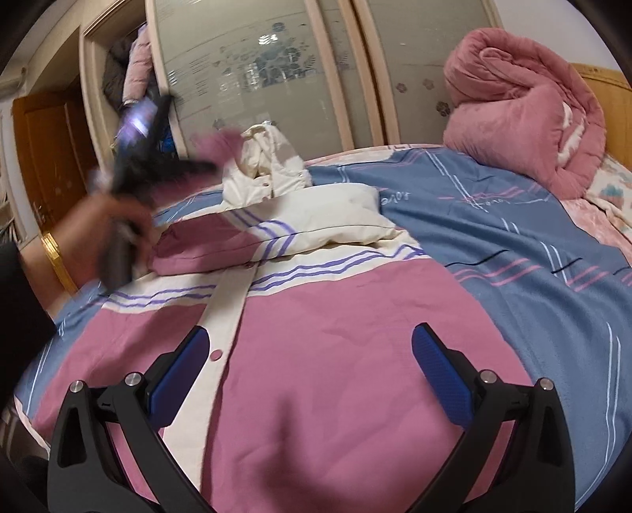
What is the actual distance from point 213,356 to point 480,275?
0.30 meters

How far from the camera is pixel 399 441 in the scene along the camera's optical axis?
11.1 centimetres

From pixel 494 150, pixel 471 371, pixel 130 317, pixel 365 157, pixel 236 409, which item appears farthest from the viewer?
pixel 365 157

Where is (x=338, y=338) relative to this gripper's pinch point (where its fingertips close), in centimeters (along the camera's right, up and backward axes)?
(2.0, -3.1, -6.6)

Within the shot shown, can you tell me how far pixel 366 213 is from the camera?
33.7 centimetres

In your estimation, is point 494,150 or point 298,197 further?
point 494,150

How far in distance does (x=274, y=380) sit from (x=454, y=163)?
709 millimetres

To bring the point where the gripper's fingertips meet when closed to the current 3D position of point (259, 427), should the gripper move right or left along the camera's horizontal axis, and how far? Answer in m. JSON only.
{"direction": "left", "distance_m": 0.039}

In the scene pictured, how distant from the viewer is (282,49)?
2.529ft

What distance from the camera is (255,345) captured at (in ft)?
0.70

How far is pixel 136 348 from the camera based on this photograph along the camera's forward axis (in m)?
0.22

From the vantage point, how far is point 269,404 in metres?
0.16

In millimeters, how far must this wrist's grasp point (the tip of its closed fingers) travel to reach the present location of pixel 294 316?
106

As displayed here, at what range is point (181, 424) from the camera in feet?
0.48

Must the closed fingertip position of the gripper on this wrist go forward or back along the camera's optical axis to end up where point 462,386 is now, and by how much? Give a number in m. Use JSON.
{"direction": "back", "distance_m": 0.065}

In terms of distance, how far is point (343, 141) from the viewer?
1005 mm

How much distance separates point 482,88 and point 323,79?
0.66m

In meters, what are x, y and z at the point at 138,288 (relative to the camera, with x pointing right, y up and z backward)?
(-0.313, -0.055, -0.354)

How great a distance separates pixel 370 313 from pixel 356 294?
3.0cm

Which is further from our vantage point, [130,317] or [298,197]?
[298,197]

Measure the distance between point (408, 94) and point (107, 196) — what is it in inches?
46.24

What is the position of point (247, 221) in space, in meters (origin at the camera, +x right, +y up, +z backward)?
(-0.112, 0.062, -0.404)

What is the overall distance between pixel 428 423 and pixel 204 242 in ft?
1.28

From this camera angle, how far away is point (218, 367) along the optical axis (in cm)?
19.5

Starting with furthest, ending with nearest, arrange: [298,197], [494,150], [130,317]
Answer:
[494,150] > [298,197] > [130,317]

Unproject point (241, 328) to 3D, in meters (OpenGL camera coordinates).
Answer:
(-0.074, -0.073, -0.238)

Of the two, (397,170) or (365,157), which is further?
(365,157)
